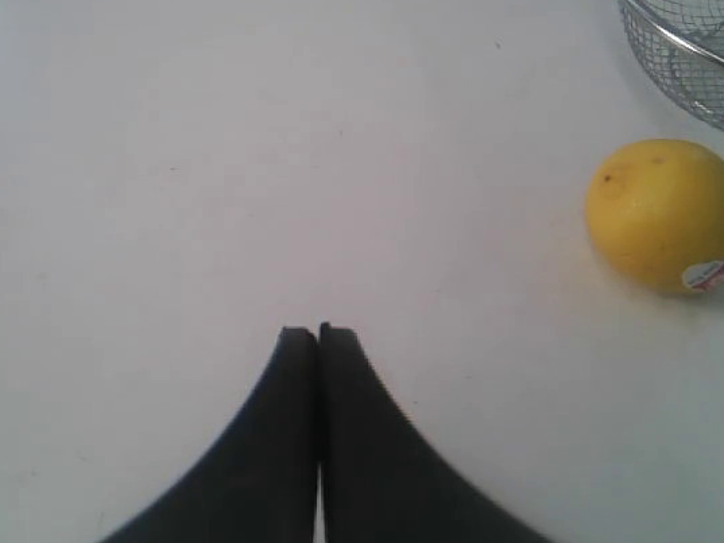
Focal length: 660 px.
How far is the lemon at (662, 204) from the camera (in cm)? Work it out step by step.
Physical size: about 5.8 cm
Edges: (662, 139), (662, 294)
Apparent size = 294 - 139 = 155 px
Depth = focal length * physical size / apparent size = 660 * 5.8 / 155 = 24.7 cm
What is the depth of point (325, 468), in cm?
9.1
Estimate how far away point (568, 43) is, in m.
0.40
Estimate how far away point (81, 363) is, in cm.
24.7
